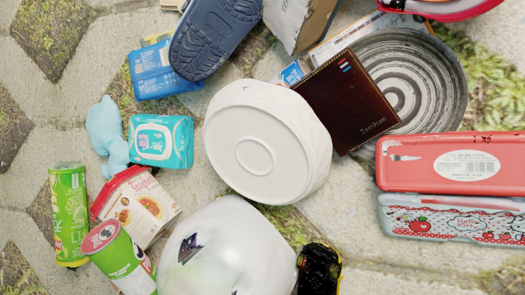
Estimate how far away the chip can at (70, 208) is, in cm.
81.2
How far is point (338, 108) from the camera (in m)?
0.48
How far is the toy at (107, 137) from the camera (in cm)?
74.5
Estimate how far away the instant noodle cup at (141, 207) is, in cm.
69.4
